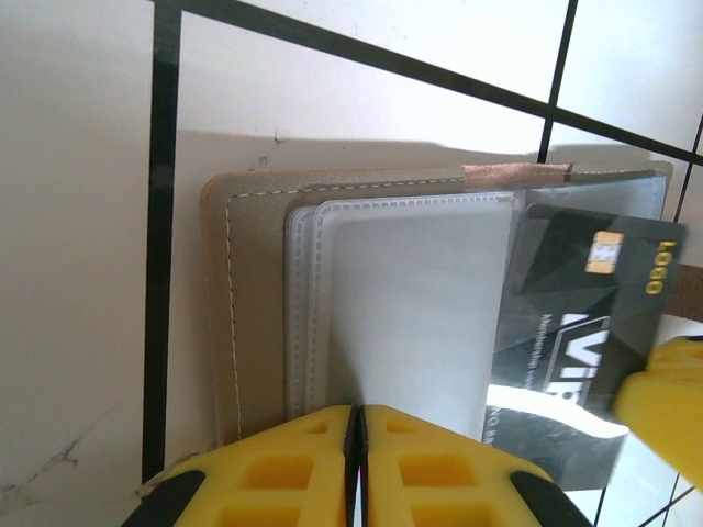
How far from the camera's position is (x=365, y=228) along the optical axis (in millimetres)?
82

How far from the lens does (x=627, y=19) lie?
128 millimetres

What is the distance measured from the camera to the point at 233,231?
7.4cm

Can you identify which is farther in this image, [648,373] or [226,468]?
[648,373]

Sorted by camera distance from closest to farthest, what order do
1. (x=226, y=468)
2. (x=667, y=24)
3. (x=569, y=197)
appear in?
(x=226, y=468) < (x=569, y=197) < (x=667, y=24)

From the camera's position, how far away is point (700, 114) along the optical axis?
0.553 ft

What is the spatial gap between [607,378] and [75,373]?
13.3 cm

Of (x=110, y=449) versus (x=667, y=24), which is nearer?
(x=110, y=449)

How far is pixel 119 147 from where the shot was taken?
0.216 ft

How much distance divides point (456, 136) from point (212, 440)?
0.281 ft

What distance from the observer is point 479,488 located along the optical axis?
60mm

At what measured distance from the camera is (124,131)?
0.07m

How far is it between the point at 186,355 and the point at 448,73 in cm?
8.1

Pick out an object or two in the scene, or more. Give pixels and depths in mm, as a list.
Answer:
- card holder [258, 287]: 77 mm

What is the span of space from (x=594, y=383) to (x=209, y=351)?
0.356ft

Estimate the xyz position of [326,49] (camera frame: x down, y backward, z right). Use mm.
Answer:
(-40, -80, -4)

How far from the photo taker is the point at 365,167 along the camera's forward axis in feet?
0.30

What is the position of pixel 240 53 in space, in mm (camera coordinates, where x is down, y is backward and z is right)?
(-36, -72, -18)
